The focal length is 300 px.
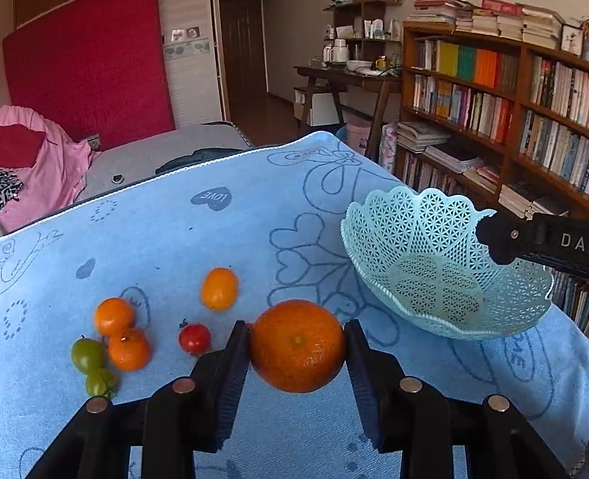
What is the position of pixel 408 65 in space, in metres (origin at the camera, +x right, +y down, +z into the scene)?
(0.675, -1.047, 1.485)

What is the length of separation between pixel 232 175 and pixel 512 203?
1243 millimetres

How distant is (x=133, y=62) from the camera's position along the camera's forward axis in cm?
220.2

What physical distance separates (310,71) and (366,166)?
82.63 inches

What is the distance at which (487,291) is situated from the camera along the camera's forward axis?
0.265 m

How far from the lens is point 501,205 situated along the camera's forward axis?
115.9 cm

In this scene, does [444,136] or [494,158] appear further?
[444,136]

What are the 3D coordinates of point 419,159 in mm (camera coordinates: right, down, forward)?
(777, -503, 1711)

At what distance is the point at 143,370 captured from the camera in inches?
8.69

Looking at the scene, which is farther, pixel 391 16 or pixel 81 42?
pixel 81 42

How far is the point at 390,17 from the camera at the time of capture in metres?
1.710

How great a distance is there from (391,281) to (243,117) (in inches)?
153.43

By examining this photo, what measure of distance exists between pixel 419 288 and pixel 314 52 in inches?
140.94

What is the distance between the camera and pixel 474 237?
0.308 metres

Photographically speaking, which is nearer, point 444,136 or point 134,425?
point 134,425

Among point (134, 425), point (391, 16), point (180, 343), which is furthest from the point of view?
point (391, 16)

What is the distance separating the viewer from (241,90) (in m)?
4.925

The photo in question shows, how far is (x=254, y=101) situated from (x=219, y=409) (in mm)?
5152

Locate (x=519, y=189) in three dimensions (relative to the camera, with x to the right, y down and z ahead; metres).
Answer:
(1.023, -0.239, 1.077)

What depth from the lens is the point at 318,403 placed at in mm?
200

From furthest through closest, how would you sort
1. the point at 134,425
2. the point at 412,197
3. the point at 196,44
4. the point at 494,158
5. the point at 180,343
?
the point at 196,44 > the point at 494,158 > the point at 412,197 > the point at 180,343 > the point at 134,425

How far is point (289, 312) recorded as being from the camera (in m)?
0.111
